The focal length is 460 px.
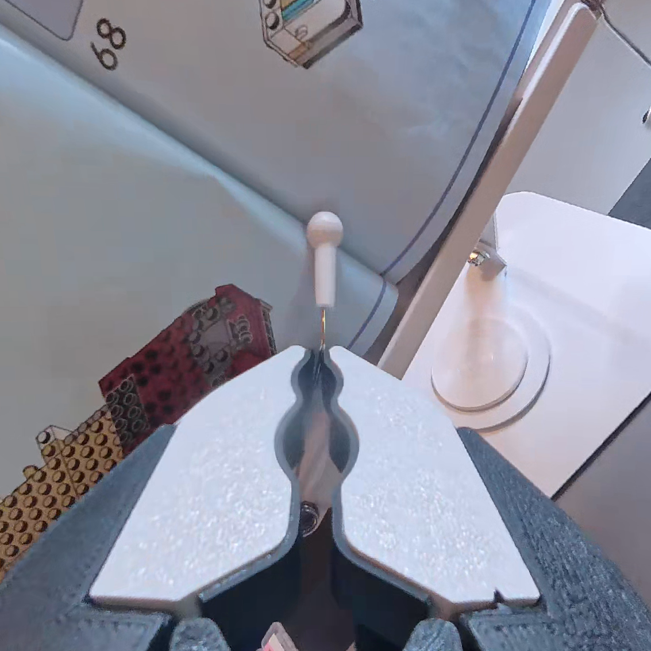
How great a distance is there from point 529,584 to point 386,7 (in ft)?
0.461

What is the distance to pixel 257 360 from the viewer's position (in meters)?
0.138

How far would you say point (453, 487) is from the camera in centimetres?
7.9

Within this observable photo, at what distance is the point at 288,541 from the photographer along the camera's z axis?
0.221ft

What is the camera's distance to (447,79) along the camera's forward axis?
0.470 feet

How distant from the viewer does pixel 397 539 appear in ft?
0.225

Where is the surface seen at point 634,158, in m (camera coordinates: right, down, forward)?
(0.187, -0.097, 0.300)

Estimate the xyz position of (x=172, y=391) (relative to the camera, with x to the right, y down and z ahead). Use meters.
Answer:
(-0.044, 0.020, 0.131)

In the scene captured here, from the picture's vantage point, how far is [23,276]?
0.113 metres

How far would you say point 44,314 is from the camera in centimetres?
11.6

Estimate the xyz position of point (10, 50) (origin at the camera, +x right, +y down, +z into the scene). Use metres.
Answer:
(-0.068, -0.058, 0.108)

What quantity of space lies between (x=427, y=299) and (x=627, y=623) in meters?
0.106

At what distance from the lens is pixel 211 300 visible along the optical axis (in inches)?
5.14

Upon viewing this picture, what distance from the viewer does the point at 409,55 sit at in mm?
138
